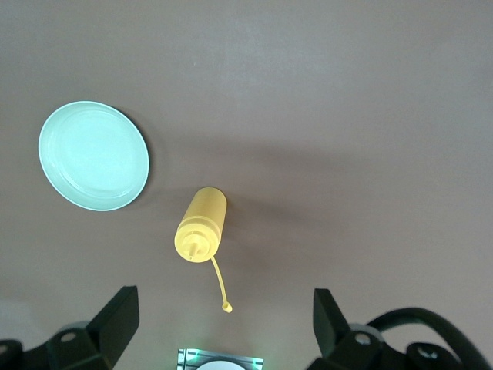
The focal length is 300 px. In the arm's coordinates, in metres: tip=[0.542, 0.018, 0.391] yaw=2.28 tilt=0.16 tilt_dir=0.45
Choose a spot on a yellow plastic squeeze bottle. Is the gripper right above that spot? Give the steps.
Yellow plastic squeeze bottle: at (197, 238)
Where the gripper would land: (249, 160)
Offset right in the picture: about -0.066 m
Offset up in the picture: about -0.074 m
Picture right, in the arm's axes = (cos(yaw), sin(yaw)) = (cos(2.28), sin(2.28)) = (-0.651, 0.759)
Picture up, in the arm's axes = (-sin(yaw), cos(yaw)) = (-0.759, -0.651)
Move = offset right * picture right + offset up * picture up = -0.066 * (-0.651, 0.759) + (-0.074) * (-0.759, -0.651) = (0.099, -0.002) m
Target = tip + move = (0.542, 0.018) + (0.099, -0.002) = (0.641, 0.016) m
Length of the move = sqrt(0.099^2 + (-0.002)^2) = 0.099 m
Lined up (within 0.02 m)? 0.099 >= 0.02, so no
